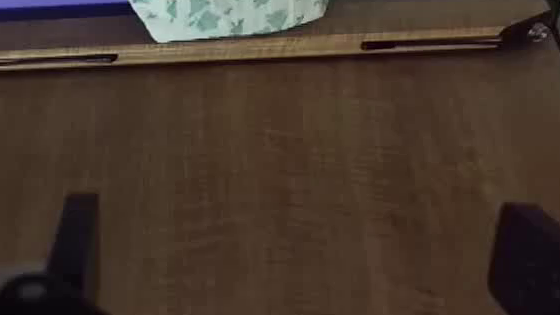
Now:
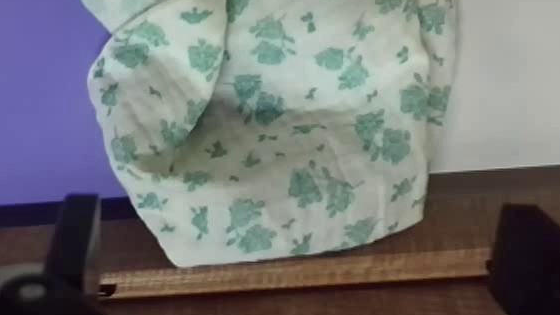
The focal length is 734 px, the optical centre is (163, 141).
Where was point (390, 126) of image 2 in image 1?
out of view
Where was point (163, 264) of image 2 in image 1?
[148, 40]
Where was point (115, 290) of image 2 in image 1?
[116, 58]
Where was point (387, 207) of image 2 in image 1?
[295, 3]
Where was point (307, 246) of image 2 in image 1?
[241, 27]
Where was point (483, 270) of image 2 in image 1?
[359, 49]
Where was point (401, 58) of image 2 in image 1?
out of view
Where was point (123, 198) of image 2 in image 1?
[123, 0]
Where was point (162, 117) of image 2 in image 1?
out of view
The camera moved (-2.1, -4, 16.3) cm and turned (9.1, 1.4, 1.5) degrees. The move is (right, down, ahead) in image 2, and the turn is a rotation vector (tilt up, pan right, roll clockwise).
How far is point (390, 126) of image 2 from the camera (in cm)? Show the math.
Match in image 1: out of view, so can't triangulate
Depth by eye ~ 29.4 cm
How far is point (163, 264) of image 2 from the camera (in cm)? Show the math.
Match in image 1: (148, 40)
Lens distortion: small
Corrected for the turn = (148, 40) rotated by (-9.1, -1.4, -1.5) degrees = (129, 158)
Shift in y = 158 - 264 = -106 px
Pixels from centre = 158 - 141 = 17 px
Depth = (focal length * move down - pixels from centre * move ahead) / shift = (734 * (-4) - 17 * 16.3) / (-106) = (-2936 - 277.1) / (-106) = -3213.1 / (-106) = 30.3 cm
